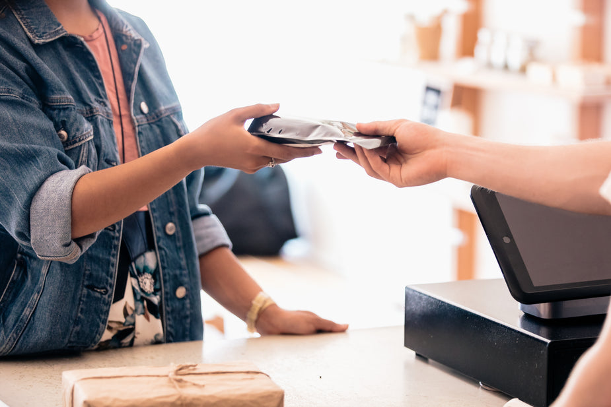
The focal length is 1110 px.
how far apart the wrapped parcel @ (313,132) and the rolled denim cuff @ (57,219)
Roughly 1.2 feet
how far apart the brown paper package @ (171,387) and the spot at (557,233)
Roughly 1.9 feet
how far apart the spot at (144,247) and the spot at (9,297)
Roughly 0.7 feet
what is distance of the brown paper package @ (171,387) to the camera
Roughly 4.2 feet
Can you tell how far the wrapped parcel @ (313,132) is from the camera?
Roughly 5.0 feet
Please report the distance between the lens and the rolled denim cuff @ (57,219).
Roughly 5.1 feet
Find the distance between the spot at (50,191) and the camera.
Roughly 5.0 feet
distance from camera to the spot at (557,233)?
Roughly 5.0 feet
